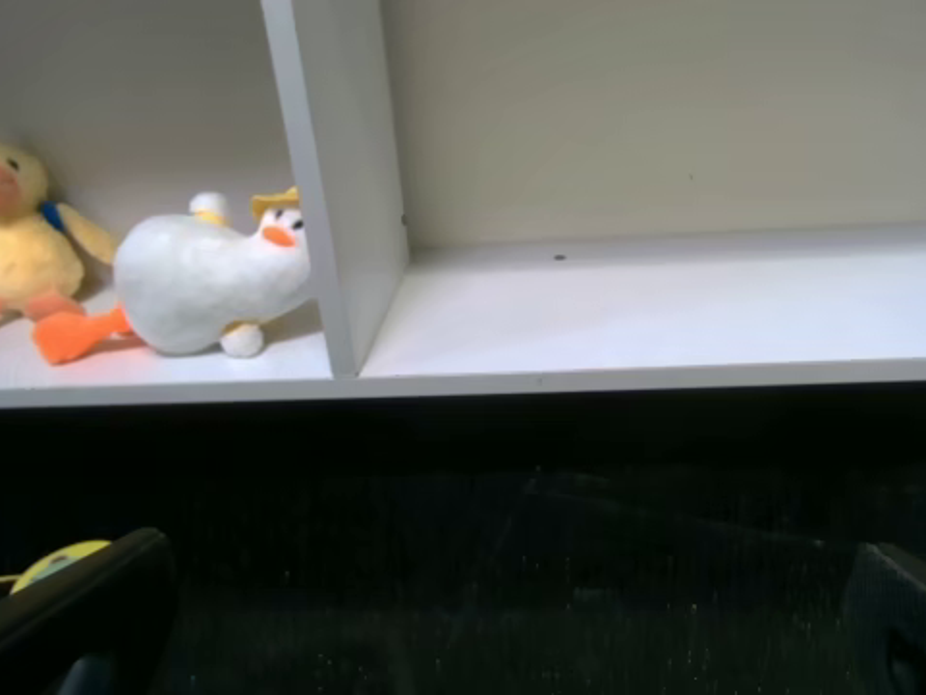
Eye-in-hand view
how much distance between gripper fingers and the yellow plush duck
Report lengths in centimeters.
43.7
